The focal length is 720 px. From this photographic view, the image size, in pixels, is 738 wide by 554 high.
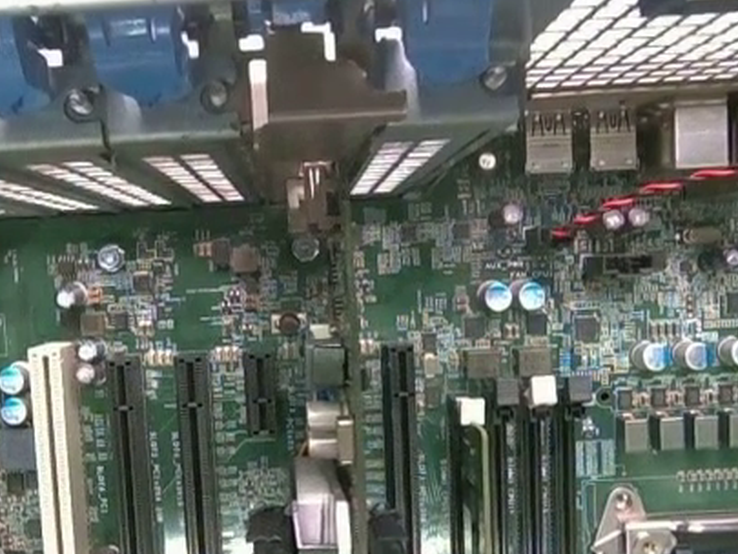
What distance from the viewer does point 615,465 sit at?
8.83 inches

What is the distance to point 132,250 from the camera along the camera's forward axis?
0.212 m

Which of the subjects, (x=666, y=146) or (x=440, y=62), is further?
(x=666, y=146)

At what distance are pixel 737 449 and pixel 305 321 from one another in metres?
0.138

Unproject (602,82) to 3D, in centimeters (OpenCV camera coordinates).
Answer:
(5.6, -4.6, 18.1)

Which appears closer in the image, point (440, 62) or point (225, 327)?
point (440, 62)

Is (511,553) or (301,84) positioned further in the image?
(511,553)

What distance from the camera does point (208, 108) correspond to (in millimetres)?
106

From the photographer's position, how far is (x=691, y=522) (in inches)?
8.84

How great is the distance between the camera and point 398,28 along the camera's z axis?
0.341 feet

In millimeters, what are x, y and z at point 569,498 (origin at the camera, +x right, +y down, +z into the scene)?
(61, 68, 223)

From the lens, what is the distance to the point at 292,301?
0.216 meters

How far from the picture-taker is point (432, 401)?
0.219 meters

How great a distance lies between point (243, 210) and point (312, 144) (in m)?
0.095

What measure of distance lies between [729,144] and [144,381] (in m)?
0.175

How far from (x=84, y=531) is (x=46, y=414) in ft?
0.126

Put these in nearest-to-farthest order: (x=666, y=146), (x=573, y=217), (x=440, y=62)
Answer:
(x=440, y=62), (x=666, y=146), (x=573, y=217)

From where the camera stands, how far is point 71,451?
20.1 cm

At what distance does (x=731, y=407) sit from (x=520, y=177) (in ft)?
0.314

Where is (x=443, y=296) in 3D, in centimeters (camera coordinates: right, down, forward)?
(2.2, 0.6, 22.0)

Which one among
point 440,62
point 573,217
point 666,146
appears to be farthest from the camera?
point 573,217

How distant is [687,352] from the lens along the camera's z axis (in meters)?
0.225
